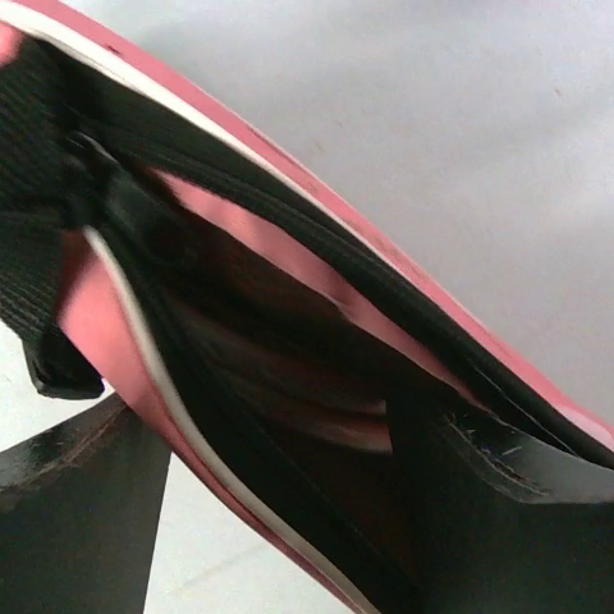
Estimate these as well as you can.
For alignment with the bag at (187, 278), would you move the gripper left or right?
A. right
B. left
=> B.
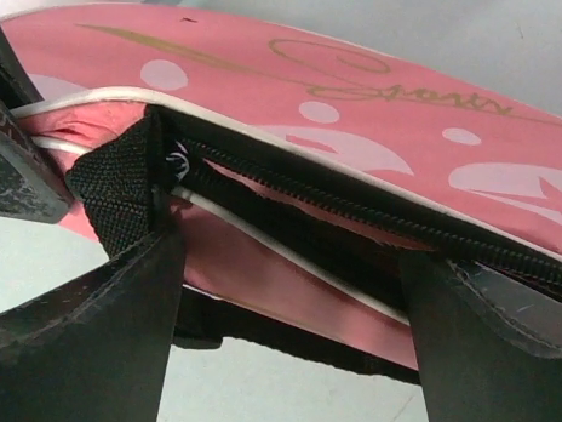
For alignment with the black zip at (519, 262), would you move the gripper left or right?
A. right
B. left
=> A.
